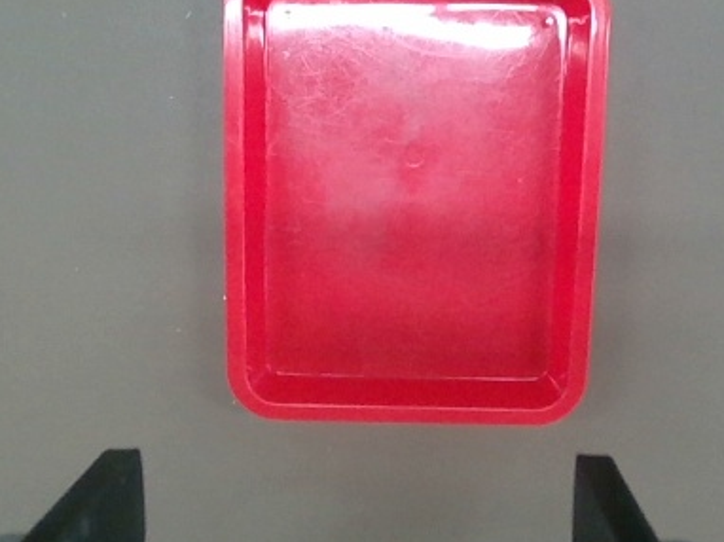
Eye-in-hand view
<question>Which way should I jog the tool to line it up with the tray seen at x=416, y=97, left or right?</question>
<answer>right</answer>
<question>What distance along the pointing axis separates the jaws from the tray seen at x=416, y=97?</question>
<answer>0.385 m</answer>
<question>To aim the TCP right at the tray seen at x=416, y=97, is that up or down in the image?</question>
<answer>up</answer>
